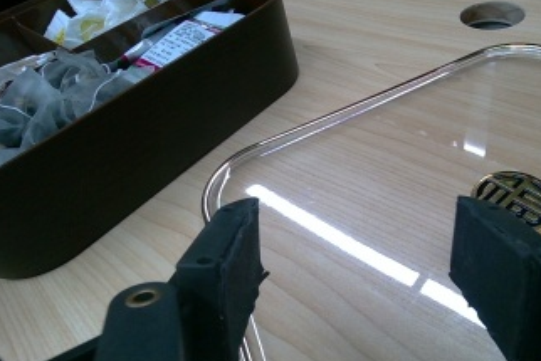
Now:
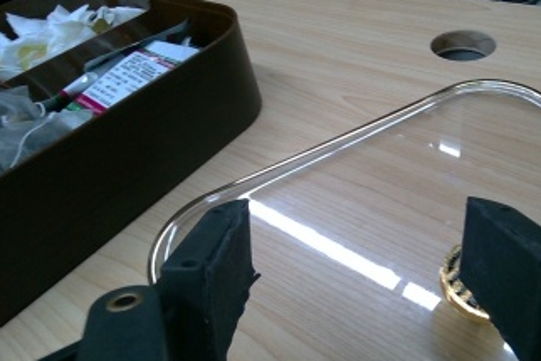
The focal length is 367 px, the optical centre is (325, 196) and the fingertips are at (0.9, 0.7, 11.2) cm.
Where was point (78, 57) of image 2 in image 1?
[129, 30]
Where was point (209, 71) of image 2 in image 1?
[254, 34]
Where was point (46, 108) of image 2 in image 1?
[110, 68]
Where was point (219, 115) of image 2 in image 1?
[261, 77]
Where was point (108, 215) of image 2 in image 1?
[164, 163]
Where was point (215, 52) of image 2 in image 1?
[259, 18]
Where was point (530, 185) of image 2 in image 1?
out of view
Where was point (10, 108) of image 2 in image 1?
[82, 68]
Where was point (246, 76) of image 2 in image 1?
[286, 42]
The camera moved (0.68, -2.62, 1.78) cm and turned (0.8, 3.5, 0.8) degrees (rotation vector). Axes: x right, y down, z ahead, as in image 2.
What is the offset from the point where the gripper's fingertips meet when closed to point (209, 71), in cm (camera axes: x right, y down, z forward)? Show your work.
Match in image 1: (254, 34)
Lens distortion: small
Without the rotation = (254, 34) rotated by (-0.8, -3.5, -0.8) degrees = (229, 39)
Shift in y = 39 − 71 = -32 px
Pixels from centre = 39 − 196 = -157 px
Depth = (focal length × move down − pixels from centre × move ahead) ÷ shift = (367 × (-2.62) − (-157) × 1.78) ÷ (-32) = (-961.54 − (-279.46)) ÷ (-32) = -682.08 ÷ (-32) = 21.3 cm
Right of the camera = (x − centre x) × depth ÷ focal length = (209 − 325) × 21.3 ÷ 367 = -6.7 cm
Down from the camera = (y − centre y) × depth ÷ focal length = (71 − 196) × 21.3 ÷ 367 = -7.3 cm
From the fingertips = (right, down, depth) − fingertips = (-6.7, -7.3, 21.3) − (0.9, 0.7, 11.2) = (-7.6, -8.0, 10.1) cm
Between the fingers? no
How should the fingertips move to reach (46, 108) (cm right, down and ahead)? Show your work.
Match in image 1: (110, 68)
Lens distortion: small
Without the rotation = (110, 68) rotated by (-0.8, -3.5, -0.8) degrees = (78, 72)
Shift in y = 72 − 108 = -36 px
Pixels from centre = 72 − 196 = -124 px
Depth = (focal length × move down − pixels from centre × move ahead) ÷ shift = (367 × (-2.62) − (-124) × 1.78) ÷ (-36) = (-961.54 − (-220.72)) ÷ (-36) = -740.82 ÷ (-36) = 20.6 cm
Right of the camera ≈ -15.9 cm
Down from the camera ≈ -5.0 cm
From the fingertips = (right, down, depth) − fingertips = (-15.9, -5.0, 20.6) − (0.9, 0.7, 11.2) = (-16.8, -5.7, 9.4) cm
Between the fingers? no
